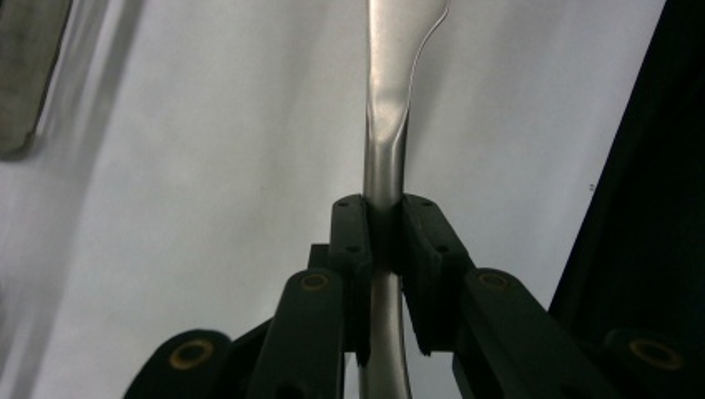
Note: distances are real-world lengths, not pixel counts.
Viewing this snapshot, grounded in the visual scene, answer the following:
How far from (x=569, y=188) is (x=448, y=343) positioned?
0.434 ft

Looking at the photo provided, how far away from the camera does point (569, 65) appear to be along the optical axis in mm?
161

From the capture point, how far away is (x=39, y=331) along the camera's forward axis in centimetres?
15.2

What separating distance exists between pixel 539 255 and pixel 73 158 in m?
0.208

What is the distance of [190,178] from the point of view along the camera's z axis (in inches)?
6.02

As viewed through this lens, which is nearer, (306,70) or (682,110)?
(306,70)

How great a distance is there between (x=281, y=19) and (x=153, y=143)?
0.246ft

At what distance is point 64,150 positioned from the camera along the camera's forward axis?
0.486 feet

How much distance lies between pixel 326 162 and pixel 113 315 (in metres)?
0.113

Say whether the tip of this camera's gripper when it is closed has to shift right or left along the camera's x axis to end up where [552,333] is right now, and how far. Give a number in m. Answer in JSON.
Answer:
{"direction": "right", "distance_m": 0.017}

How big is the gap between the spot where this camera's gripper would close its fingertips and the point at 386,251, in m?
0.025

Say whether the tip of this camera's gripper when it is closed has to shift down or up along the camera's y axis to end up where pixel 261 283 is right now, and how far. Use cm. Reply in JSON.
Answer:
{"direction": "down", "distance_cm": 2.9}

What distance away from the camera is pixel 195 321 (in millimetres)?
157

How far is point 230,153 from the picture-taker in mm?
153

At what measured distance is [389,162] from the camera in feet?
0.296

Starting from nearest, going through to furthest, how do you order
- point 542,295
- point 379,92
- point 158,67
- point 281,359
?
point 281,359, point 379,92, point 158,67, point 542,295

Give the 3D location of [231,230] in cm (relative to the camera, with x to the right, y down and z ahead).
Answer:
(-5.2, 1.3, 15.6)

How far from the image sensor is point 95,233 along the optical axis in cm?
15.1

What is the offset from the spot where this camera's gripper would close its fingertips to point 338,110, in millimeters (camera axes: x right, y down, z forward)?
(-16, -46, 42)

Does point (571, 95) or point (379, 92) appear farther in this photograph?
point (571, 95)

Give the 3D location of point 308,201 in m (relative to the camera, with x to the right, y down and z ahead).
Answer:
(-0.019, 0.001, 0.157)

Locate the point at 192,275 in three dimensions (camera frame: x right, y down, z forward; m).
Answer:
(-0.069, 0.033, 0.156)

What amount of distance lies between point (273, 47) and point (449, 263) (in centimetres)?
12.6

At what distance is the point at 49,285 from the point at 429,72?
0.611 ft

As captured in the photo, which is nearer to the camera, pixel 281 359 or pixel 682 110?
pixel 281 359

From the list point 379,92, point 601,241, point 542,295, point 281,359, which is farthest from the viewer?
point 601,241

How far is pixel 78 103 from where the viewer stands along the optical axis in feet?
0.483
